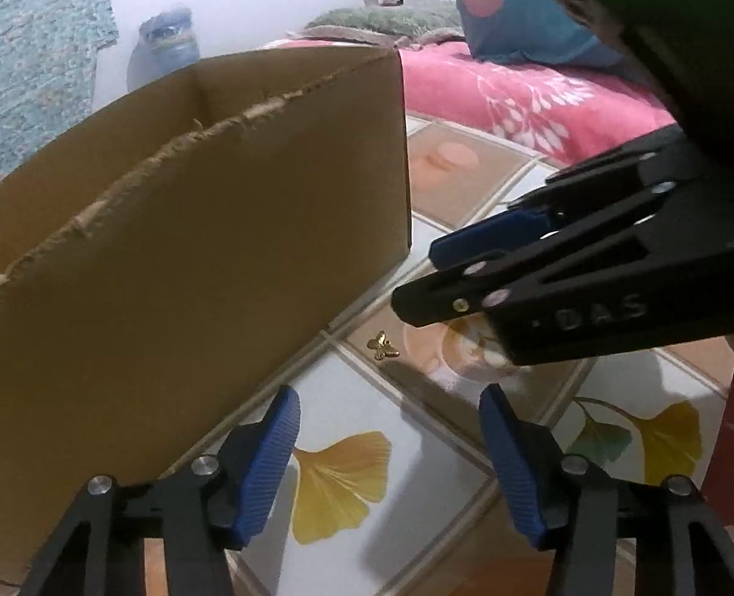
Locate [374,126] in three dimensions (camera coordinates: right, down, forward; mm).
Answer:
(2, -71, 145)

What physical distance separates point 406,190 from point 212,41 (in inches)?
73.50

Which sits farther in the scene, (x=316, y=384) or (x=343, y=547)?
(x=316, y=384)

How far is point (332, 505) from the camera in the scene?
0.13 m

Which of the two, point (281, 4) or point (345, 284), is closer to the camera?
point (345, 284)

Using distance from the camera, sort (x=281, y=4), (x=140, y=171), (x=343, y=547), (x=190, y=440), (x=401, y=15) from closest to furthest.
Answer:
(x=140, y=171), (x=343, y=547), (x=190, y=440), (x=401, y=15), (x=281, y=4)

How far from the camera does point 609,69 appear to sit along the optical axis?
1.294ft

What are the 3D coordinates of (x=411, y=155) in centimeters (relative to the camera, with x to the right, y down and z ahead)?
(3.3, -11.0, 27.5)

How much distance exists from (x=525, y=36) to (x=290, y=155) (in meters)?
0.49

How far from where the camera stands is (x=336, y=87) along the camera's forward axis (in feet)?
0.40

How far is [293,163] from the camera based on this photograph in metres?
0.12

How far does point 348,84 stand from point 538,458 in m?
0.13

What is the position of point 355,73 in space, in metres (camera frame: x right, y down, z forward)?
(-0.005, -0.084, 0.124)

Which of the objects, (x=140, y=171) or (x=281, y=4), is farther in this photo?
(x=281, y=4)

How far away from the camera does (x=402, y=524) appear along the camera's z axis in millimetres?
117

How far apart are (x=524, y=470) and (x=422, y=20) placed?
28.78 inches

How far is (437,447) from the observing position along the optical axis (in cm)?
13.7

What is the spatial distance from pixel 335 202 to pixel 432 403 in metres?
0.09

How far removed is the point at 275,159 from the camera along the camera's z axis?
0.387 ft

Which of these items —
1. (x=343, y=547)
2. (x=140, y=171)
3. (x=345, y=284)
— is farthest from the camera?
(x=345, y=284)

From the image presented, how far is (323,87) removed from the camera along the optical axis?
0.384 ft

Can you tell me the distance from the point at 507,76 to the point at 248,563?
1.560 ft

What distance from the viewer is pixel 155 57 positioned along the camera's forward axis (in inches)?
48.02
